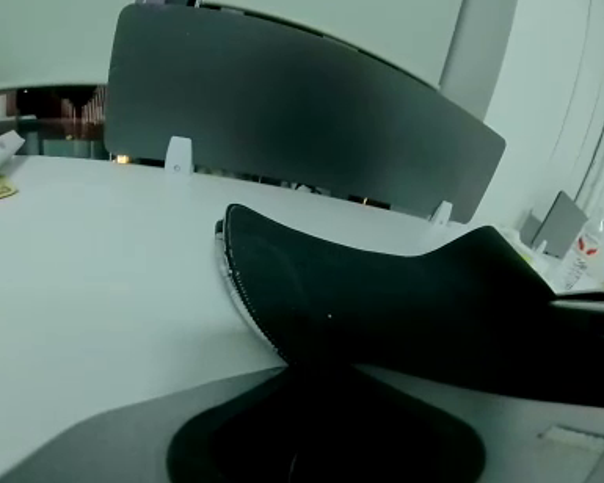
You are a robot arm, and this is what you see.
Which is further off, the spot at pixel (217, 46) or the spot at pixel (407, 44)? The more distant is the spot at pixel (407, 44).
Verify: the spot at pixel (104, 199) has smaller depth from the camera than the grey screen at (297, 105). Yes.
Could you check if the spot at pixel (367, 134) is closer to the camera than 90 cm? Yes.
